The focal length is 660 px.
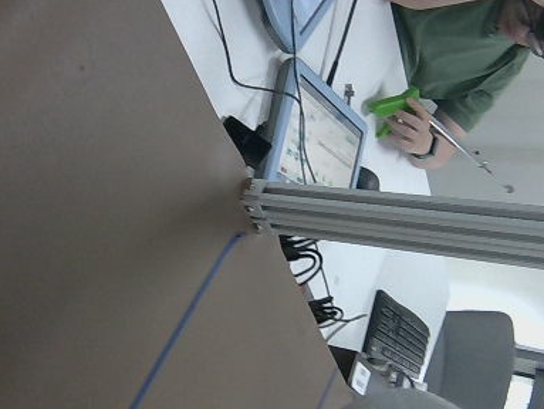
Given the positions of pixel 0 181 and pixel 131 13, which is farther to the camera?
pixel 131 13

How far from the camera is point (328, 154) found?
1.10 metres

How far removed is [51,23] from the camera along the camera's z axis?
50.6 centimetres

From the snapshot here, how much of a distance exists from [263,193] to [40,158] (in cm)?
28.1

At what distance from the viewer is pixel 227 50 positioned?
34.65 inches

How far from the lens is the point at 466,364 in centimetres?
242.7

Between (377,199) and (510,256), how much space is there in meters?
0.14

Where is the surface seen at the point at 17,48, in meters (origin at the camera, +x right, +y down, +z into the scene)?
(-0.183, -0.112, 0.482)

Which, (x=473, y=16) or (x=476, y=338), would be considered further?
(x=476, y=338)

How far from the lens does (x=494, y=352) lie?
2382mm

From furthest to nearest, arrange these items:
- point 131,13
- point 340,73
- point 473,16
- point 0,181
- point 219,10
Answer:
point 473,16 → point 340,73 → point 219,10 → point 131,13 → point 0,181

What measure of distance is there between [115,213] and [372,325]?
95.0 centimetres

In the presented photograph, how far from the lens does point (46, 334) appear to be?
0.53 metres

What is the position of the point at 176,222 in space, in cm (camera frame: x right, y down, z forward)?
(-9.5, 1.8, 65.7)

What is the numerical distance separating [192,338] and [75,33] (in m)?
0.33

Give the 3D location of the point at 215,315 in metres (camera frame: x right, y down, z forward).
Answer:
(-0.063, 0.124, 0.730)

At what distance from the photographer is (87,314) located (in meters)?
0.56

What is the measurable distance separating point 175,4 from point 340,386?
642mm

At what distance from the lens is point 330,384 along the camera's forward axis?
1.03 meters

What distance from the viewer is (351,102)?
48.04 inches

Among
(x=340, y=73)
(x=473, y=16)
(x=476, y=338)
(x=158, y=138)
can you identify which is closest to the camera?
(x=158, y=138)

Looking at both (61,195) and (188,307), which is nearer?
(61,195)

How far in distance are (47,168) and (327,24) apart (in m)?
0.71
